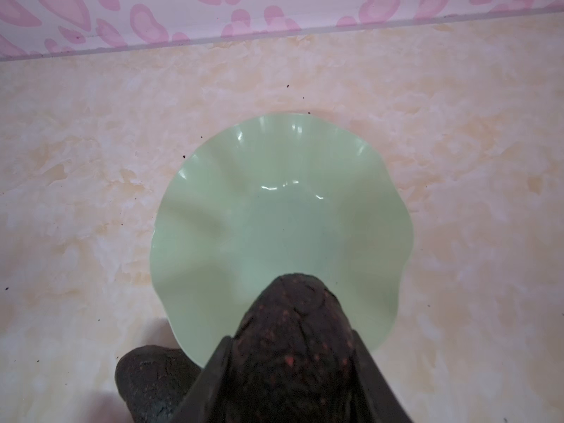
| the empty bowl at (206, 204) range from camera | 25.2 centimetres |
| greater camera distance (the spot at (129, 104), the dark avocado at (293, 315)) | the spot at (129, 104) |
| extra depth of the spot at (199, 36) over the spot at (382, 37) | 7.4 centimetres |
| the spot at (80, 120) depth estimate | 36.7 centimetres |
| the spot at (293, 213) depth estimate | 26.7 centimetres |
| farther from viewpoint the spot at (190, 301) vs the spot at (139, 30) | the spot at (139, 30) |
